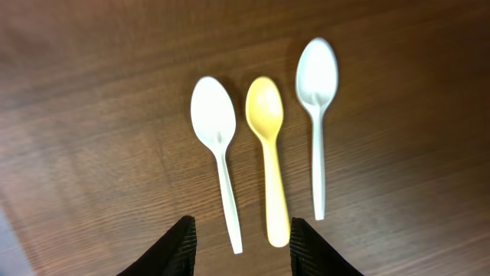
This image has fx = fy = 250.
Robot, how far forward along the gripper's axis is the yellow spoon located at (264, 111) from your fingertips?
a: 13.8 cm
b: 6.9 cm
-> a: 13.8 cm
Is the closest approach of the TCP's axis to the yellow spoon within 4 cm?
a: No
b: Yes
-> b: Yes
